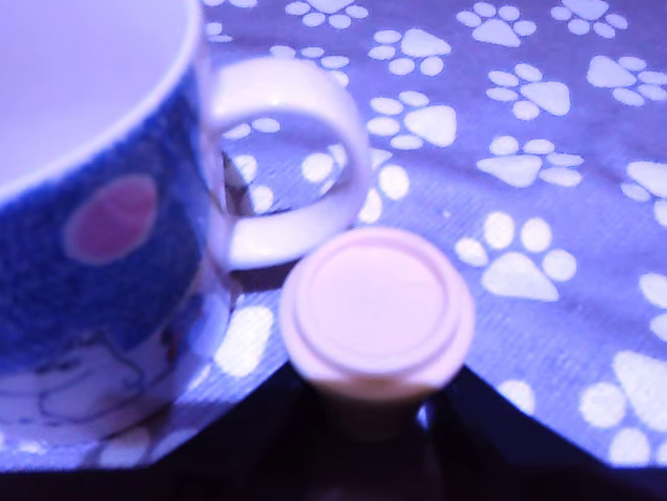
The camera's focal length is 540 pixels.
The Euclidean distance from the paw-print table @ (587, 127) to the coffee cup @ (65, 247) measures 17.7 cm.
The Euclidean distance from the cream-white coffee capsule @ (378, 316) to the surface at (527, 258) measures 8.2 cm.
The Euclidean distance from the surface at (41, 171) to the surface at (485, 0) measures 22.9 cm.
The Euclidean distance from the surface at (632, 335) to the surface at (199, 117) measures 12.0 cm.
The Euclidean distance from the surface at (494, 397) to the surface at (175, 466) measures 5.5 cm.
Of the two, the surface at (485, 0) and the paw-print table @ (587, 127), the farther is the surface at (485, 0).
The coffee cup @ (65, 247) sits 7.4 cm from the camera.
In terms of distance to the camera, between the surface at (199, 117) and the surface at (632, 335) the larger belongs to the surface at (632, 335).
